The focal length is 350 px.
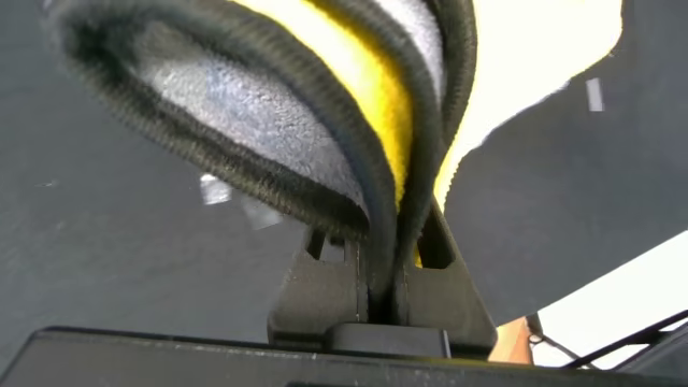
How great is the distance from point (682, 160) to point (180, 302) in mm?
453

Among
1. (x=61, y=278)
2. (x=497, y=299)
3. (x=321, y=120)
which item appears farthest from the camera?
(x=497, y=299)

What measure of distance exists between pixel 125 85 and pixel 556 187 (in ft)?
1.052

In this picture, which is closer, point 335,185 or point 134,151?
point 335,185

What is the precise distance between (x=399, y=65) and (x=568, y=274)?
312mm

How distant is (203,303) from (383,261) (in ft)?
0.647

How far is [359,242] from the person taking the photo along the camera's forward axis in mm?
88

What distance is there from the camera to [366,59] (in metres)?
0.080

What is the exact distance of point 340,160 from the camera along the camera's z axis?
8.5cm

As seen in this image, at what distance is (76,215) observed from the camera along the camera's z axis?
220mm

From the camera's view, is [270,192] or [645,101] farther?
[645,101]

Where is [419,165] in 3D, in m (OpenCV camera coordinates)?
(0.020, -0.007, 0.084)

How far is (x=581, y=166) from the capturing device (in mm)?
299

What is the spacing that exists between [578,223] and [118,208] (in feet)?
1.196

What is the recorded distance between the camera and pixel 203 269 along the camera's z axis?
23.9 cm

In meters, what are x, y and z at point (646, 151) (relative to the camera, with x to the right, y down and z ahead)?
(0.282, -0.037, 0.314)

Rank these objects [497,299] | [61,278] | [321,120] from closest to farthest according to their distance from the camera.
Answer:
1. [321,120]
2. [61,278]
3. [497,299]

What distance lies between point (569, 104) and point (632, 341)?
9.44 inches

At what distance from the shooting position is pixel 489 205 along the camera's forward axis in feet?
0.928

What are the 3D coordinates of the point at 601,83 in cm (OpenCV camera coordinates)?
(22.8, -9.4, 29.7)

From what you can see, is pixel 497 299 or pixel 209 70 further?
pixel 497 299

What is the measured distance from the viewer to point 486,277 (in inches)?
11.33

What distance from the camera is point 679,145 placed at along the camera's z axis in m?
0.322
